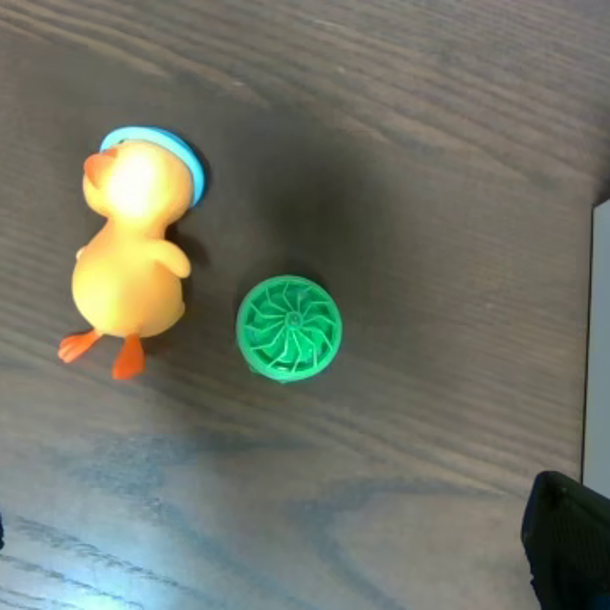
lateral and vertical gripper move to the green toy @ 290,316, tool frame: 0.7 in right / 1.9 in down
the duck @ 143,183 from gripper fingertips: 7.5 in
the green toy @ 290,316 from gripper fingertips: 6.8 in
